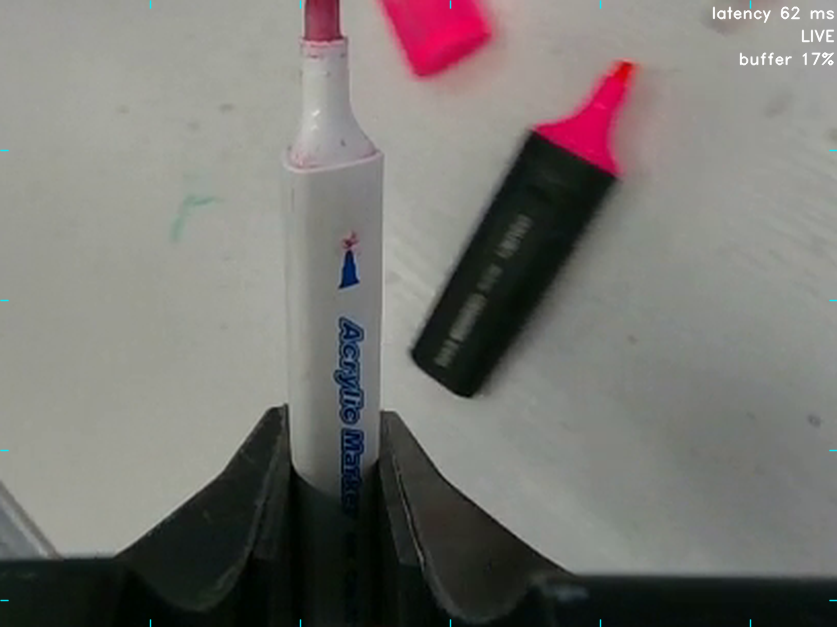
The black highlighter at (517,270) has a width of 1.0 in.
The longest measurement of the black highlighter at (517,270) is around 3.9 in.
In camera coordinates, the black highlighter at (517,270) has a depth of 8.5 in.
